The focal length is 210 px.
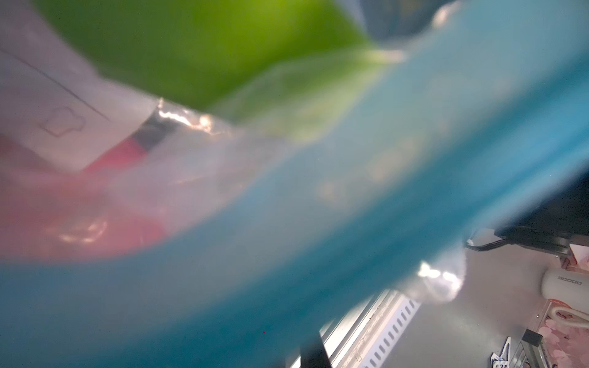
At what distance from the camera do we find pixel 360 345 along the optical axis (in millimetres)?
264

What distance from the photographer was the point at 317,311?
0.189m

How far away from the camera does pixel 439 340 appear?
34.6 cm

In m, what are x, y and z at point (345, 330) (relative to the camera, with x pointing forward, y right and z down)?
(0.252, 0.066, 0.155)

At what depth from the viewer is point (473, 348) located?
39.8 cm

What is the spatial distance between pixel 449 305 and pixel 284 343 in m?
0.361

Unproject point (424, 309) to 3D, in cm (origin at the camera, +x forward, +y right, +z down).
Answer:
(32.0, 20.7, 16.7)

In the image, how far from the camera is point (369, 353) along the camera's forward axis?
273 mm

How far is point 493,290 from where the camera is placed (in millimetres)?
415

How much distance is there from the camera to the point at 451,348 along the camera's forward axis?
362 millimetres

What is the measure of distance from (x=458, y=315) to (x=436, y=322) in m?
0.064

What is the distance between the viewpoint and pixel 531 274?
48.8cm

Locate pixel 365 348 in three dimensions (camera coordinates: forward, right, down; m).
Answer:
(0.268, 0.097, 0.187)

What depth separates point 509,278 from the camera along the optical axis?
44.2 centimetres
